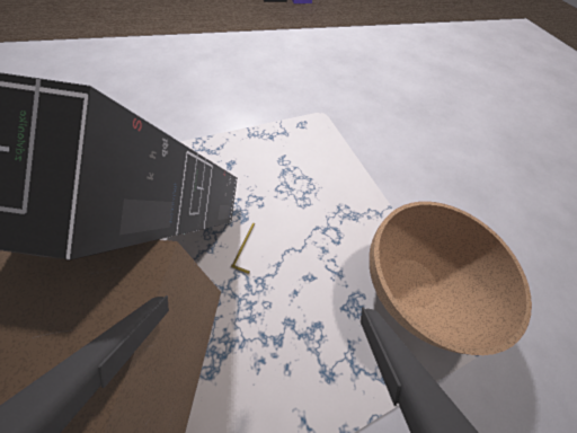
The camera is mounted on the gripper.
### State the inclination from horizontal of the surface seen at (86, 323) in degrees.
About 0 degrees

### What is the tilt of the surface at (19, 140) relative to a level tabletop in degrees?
About 31 degrees

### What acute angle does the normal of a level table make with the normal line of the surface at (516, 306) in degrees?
About 85 degrees

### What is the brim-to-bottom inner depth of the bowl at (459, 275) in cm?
About 5 cm

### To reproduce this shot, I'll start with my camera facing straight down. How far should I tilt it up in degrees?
About 29 degrees

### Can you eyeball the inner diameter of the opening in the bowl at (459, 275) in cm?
About 11 cm

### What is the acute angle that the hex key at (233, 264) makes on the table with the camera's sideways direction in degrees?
About 71 degrees

